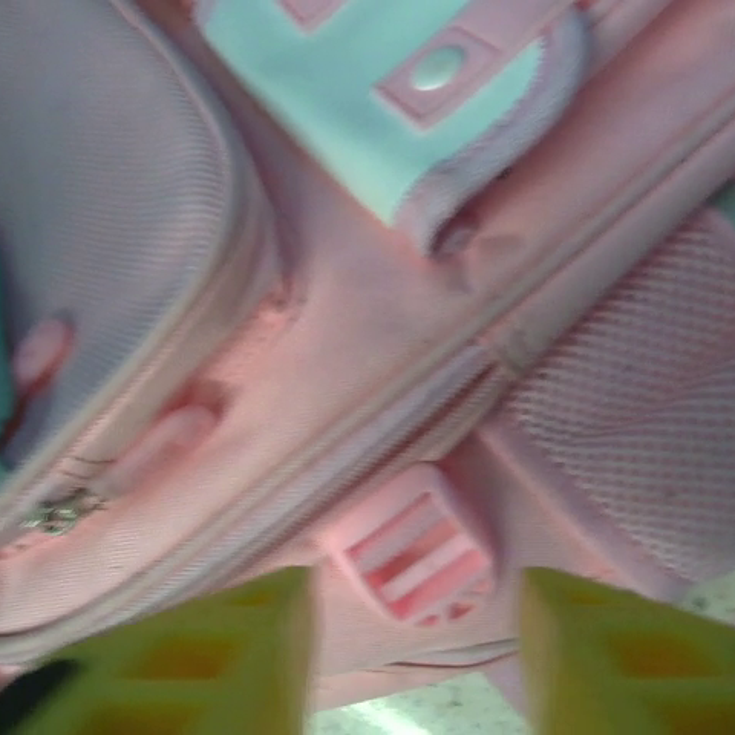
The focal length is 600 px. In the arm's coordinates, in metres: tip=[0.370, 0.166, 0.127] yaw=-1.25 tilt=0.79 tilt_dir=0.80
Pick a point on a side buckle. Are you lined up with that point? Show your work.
Side buckle: pixel (406, 559)
Where the gripper would land if lowered vertically: (524, 561)
Error right in the image ≈ -0.025 m
Error up in the image ≈ 0.001 m
Image right, in the arm's axes = (cos(yaw), sin(yaw)) = (cos(-1.25), sin(-1.25)) = (0.315, -0.949)
Image up, in the arm's axes = (-sin(yaw), cos(yaw)) = (0.949, 0.315)
Move = error right × image right + error up × image up = -0.025 × (0.315, -0.949) + 0.001 × (0.949, 0.315) = (-0.007, 0.024) m
Goal = tip + move = (0.370, 0.166) + (-0.007, 0.024) = (0.363, 0.190) m
Length of the move = √((-0.007)² + 0.024²) = 0.025 m
Lined up (within 0.02 m)? 0.025 ≥ 0.02, so no
